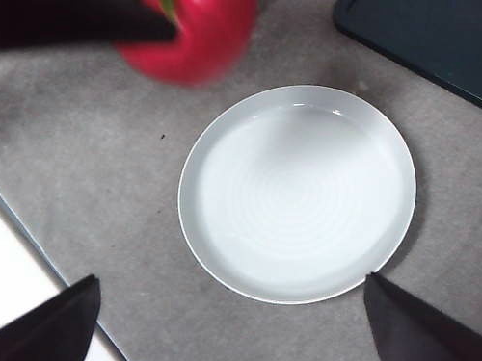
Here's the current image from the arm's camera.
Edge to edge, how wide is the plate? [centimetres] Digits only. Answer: 18.4
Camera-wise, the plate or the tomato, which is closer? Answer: tomato
